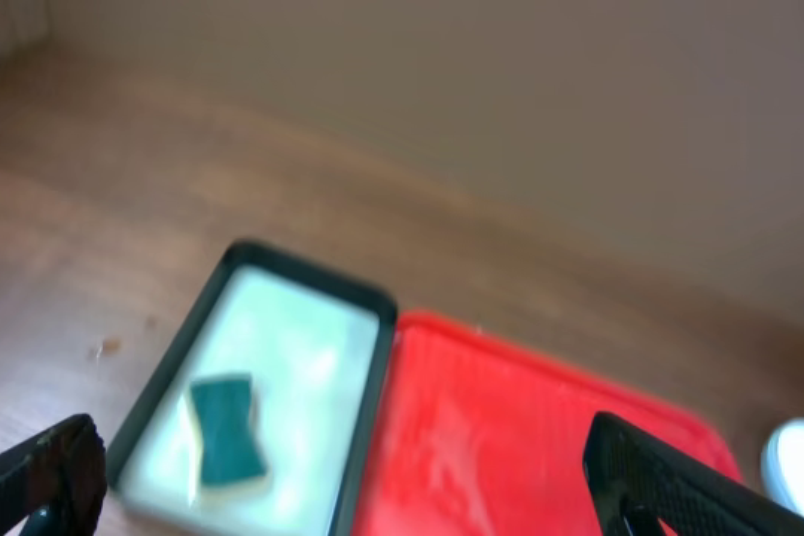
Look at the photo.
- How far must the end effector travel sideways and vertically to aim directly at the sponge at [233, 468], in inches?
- 3.4 inches left; 8.9 inches down
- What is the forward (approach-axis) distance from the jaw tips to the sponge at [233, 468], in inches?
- Around 7.6 inches
